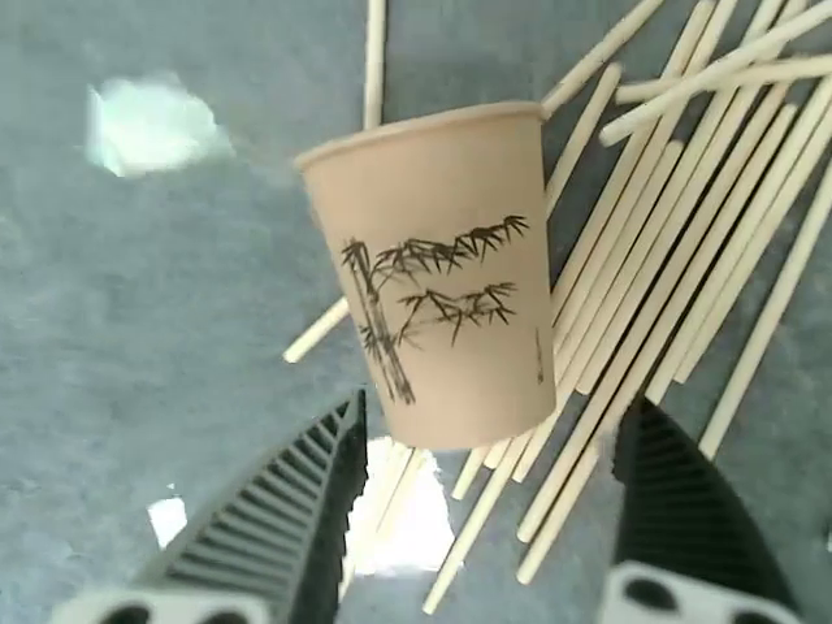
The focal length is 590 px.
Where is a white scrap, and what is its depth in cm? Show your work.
Pixel: (150, 122)
Opposite edges: (86, 134), (212, 112)
Span in the image = √((212 - 86)² + (134 - 112)²) = 128 px
True span ≈ 4.0 cm
Depth = focal length · true span / span in the image = 590 · 4.0 / 128 = 18.4 cm
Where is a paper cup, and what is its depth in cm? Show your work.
Pixel: (436, 298)
Opposite edges: (414, 118), (482, 446)
Span in the image = √((482 - 414)² + (446 - 118)²) = 335 px
True span ≈ 8.0 cm
Depth = focal length · true span / span in the image = 590 · 8.0 / 335 = 14.1 cm
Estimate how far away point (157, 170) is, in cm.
18.7
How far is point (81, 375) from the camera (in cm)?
21.0
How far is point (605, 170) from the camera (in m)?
0.18
